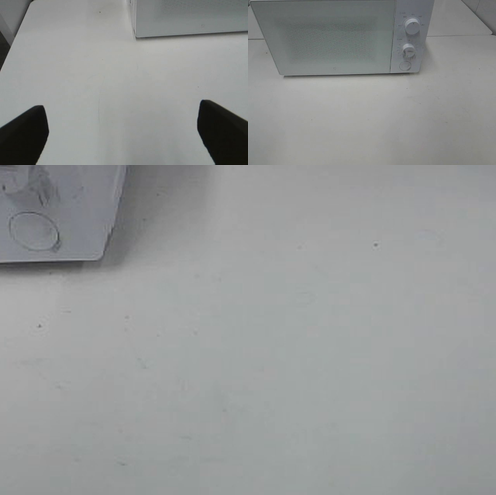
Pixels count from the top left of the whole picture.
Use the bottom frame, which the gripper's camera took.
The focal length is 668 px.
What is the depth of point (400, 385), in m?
0.455
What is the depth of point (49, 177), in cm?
46.6
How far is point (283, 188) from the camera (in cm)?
60.3
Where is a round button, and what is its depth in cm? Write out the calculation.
Location: (31, 231)
Edges: (9, 232), (58, 232)
Apparent span = 58 - 9 = 49 px
Actual span ≈ 3.6 cm
Depth = focal length * actual span / apparent span = 668 * 3.6 / 49 = 49.1 cm
